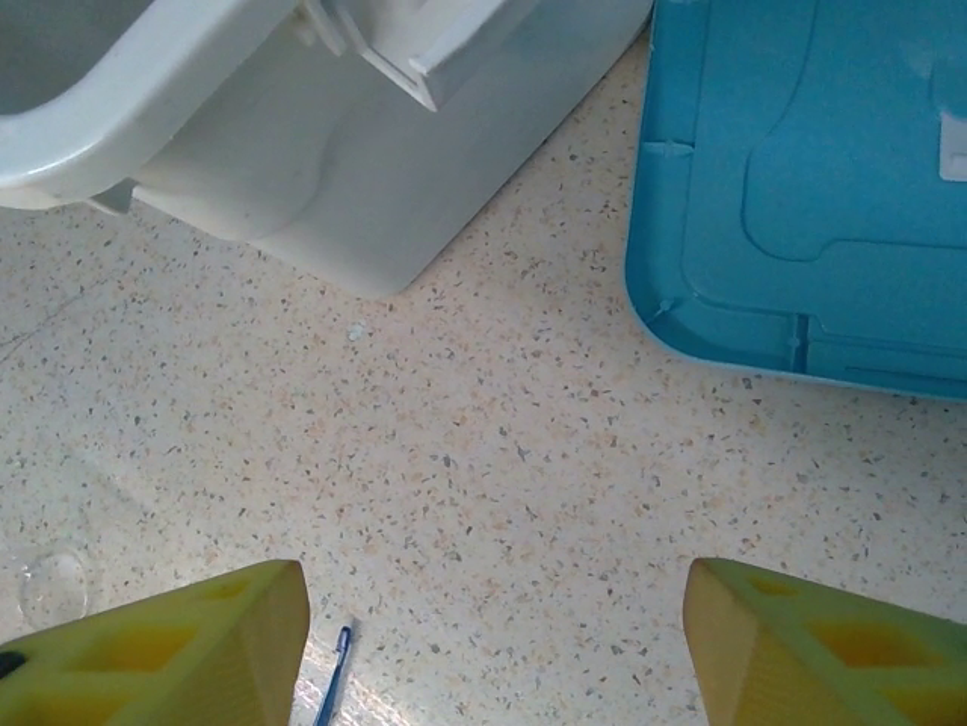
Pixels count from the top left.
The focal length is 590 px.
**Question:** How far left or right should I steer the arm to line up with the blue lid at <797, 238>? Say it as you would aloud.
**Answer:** right by twelve centimetres

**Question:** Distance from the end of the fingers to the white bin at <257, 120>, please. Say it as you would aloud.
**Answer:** ten centimetres

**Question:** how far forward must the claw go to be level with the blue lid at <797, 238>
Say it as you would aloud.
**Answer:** sixteen centimetres

